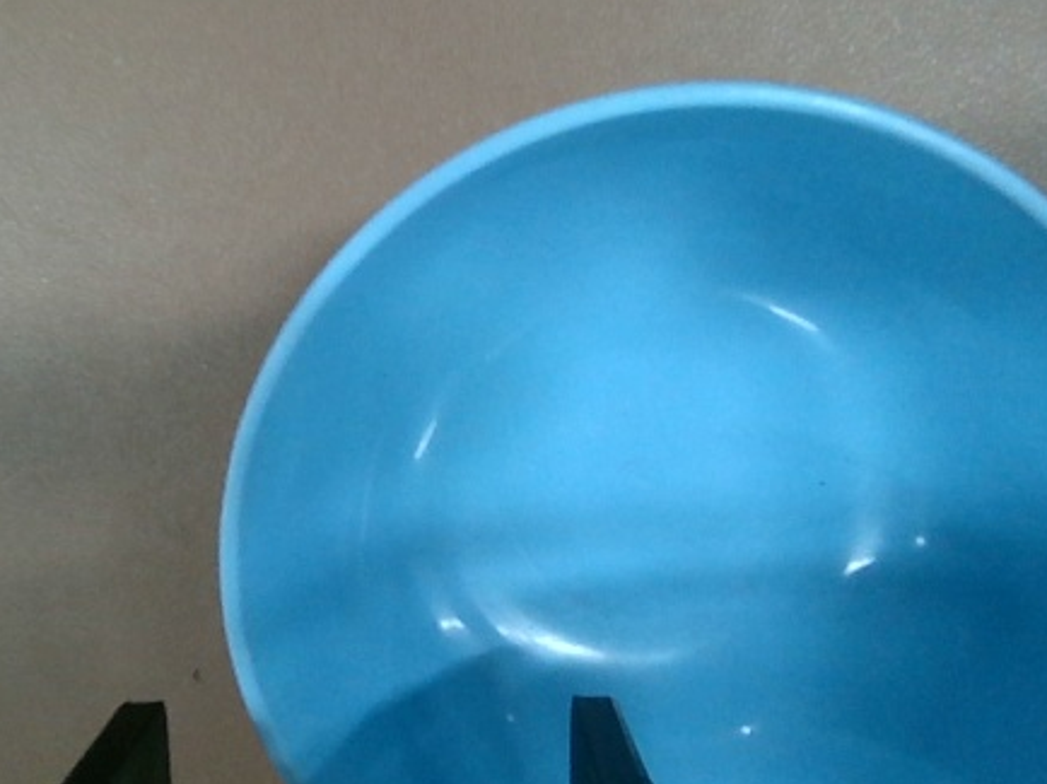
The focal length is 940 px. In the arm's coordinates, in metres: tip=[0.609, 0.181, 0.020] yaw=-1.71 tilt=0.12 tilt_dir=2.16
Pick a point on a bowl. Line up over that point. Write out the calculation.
Bowl: pixel (724, 408)
Going straight down, the gripper lands at: (371, 737)
Error right in the image ≈ 0.063 m
Error up in the image ≈ 0.055 m
Image right, in the arm's axes = (cos(yaw), sin(yaw)) = (cos(-1.71), sin(-1.71)) = (-0.139, -0.990)
Image up, in the arm's axes = (-sin(yaw), cos(yaw)) = (0.990, -0.139)
Move = error right · image right + error up · image up = 0.063 · (-0.139, -0.990) + 0.055 · (0.990, -0.139) = (0.046, -0.070) m
New position = tip + move = (0.609, 0.181) + (0.046, -0.070) = (0.655, 0.111) m
Distance to move = √(0.046² + (-0.070)²) = 0.084 m
Lined up before moving (within 0.02 m)? 0.084 ≥ 0.02, so no
